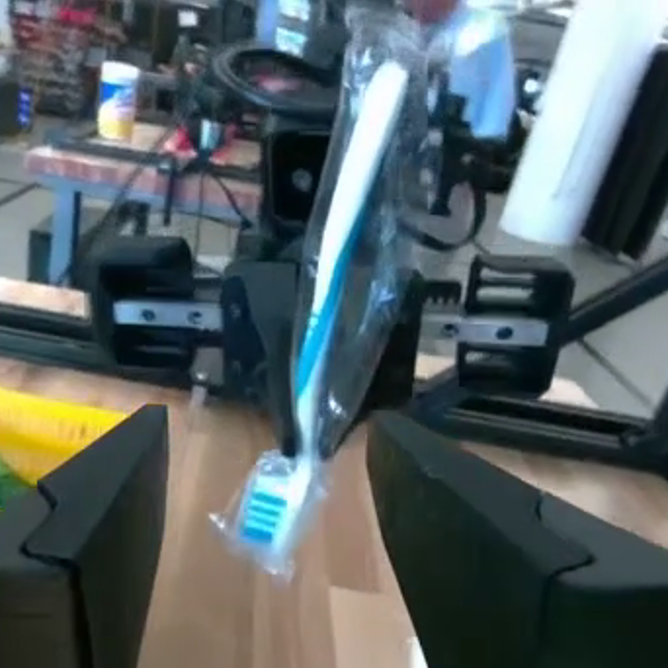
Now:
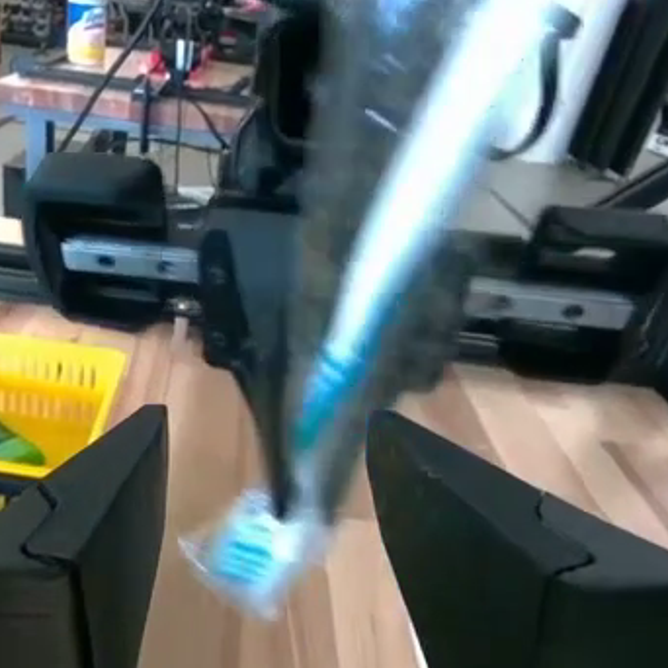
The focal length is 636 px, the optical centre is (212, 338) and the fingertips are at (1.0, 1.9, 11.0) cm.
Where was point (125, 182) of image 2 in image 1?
[164, 252]
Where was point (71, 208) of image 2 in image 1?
[124, 270]
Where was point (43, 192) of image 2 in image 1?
[103, 256]
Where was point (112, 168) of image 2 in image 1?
[151, 241]
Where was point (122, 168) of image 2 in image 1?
[159, 242]
